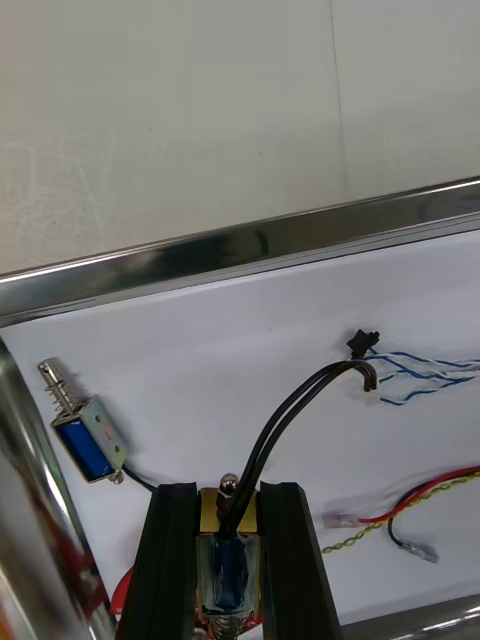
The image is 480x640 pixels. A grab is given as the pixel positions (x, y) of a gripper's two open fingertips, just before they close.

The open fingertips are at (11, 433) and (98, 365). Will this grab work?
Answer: No

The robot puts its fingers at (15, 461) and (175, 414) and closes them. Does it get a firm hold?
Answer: No

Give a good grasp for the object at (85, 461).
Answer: [[43, 445], [128, 402]]

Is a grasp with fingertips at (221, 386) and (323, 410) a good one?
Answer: Yes

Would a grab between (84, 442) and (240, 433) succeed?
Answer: No

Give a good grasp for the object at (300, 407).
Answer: [[219, 397], [362, 399]]

